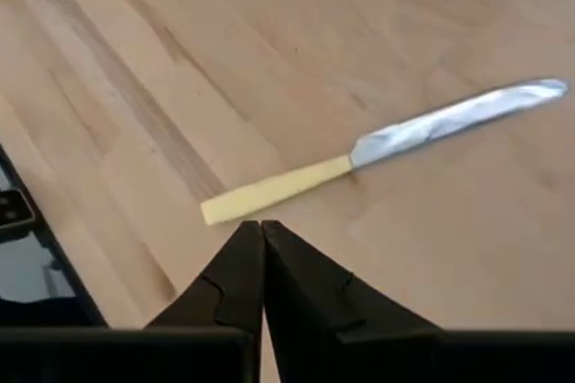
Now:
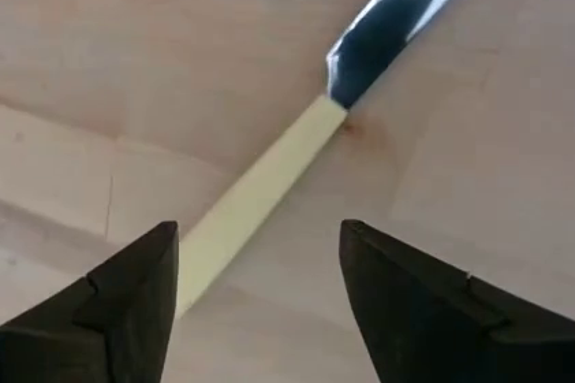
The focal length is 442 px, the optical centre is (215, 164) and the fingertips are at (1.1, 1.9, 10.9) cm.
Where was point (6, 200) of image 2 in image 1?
[171, 119]
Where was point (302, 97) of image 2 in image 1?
[338, 151]
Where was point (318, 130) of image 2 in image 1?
[335, 169]
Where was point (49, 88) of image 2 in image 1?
[229, 80]
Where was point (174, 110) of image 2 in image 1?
[279, 123]
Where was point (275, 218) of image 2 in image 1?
[294, 200]
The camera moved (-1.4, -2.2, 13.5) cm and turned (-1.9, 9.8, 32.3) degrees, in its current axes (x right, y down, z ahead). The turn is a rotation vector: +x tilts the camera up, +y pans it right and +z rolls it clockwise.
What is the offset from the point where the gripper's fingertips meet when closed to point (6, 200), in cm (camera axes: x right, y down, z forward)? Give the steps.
In image 1: (171, 119)
Lens distortion: small
Without the rotation = (171, 119) rotated by (1.9, -9.8, -32.3) degrees = (74, 156)
Shift in x = 74 - 6 = 68 px
Pixels from centre = 74 - 215 = -141 px
Depth = (focal length · move right - pixels from centre · move ahead) / shift = (442 · (-1.4) - (-141) · 13.5) / 68 = (-618.8 - (-1903.5)) / 68 = 1284.7 / 68 = 18.9 cm
Right of the camera = (x - centre x) · depth / focal length = (6 - 215) · 18.9 / 442 = -8.9 cm
Down from the camera = (y - centre y) · depth / focal length = (200 - 164) · 18.9 / 442 = 1.5 cm
From the fingertips = (right, down, depth) - fingertips = (-8.9, 1.5, 18.9) - (1.1, 1.9, 10.9) = (-10.0, -0.4, 8.0) cm
Between the fingers? no
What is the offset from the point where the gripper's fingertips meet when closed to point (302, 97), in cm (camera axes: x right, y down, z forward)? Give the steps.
In image 1: (338, 151)
Lens distortion: small
Without the rotation = (338, 151) rotated by (1.9, -9.8, -32.3) degrees = (235, 96)
Shift in x = 235 - 302 = -67 px
Pixels from centre = 235 - 215 = 20 px
Depth = (focal length · move right - pixels from centre · move ahead) / shift = (442 · (-1.4) - 20 · 13.5) / (-67) = (-618.8 - 270) / (-67) = -888.8 / (-67) = 13.3 cm
Right of the camera = (x - centre x) · depth / focal length = (302 - 215) · 13.3 / 442 = 2.6 cm
Down from the camera = (y - centre y) · depth / focal length = (97 - 164) · 13.3 / 442 = -2.0 cm
From the fingertips = (right, down, depth) - fingertips = (2.6, -2.0, 13.3) - (1.1, 1.9, 10.9) = (1.5, -3.9, 2.4) cm
Between the fingers? no
